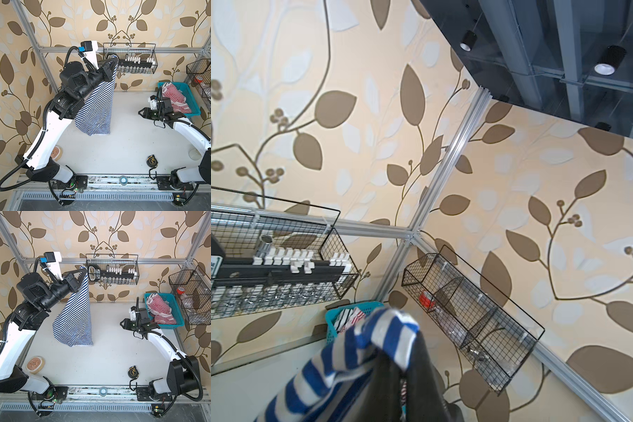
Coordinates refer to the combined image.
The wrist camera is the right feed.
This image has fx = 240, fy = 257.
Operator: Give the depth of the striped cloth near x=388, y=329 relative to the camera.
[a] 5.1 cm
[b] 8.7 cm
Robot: [b]
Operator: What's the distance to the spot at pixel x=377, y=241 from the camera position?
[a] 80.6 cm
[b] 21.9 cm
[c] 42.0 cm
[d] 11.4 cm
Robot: [a]
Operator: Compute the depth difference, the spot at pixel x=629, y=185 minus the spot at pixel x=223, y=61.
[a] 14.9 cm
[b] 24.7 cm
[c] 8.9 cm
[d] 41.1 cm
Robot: [b]
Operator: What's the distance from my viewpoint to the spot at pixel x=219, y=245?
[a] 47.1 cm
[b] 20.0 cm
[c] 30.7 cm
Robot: [c]
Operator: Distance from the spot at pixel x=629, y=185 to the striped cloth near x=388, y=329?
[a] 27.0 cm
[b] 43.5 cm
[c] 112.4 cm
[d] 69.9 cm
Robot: [d]
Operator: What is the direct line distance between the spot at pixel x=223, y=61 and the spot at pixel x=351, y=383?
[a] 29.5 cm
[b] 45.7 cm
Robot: [b]
